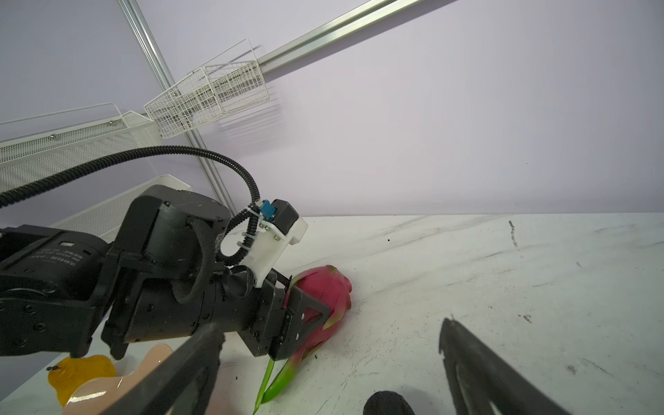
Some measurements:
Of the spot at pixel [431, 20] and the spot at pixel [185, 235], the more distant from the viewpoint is the spot at pixel [431, 20].
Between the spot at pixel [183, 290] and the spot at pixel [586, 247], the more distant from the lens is the spot at pixel [586, 247].
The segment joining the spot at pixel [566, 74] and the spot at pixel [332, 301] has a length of 46.4 centimetres.
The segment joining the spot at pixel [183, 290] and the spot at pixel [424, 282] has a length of 33.1 centimetres.
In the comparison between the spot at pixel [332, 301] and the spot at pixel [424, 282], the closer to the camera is the spot at pixel [332, 301].
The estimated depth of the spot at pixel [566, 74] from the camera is 34.8 centimetres.
